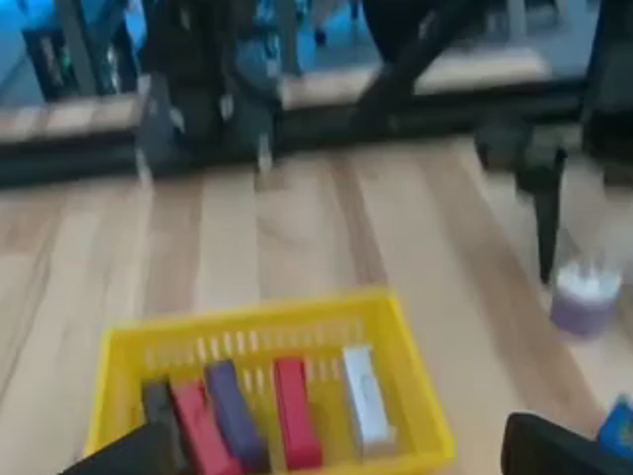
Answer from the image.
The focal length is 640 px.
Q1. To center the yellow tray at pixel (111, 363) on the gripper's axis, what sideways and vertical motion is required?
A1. 9.9 centimeters left and 6.9 centimeters down

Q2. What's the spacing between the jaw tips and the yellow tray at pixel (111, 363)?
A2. about 23.1 centimeters

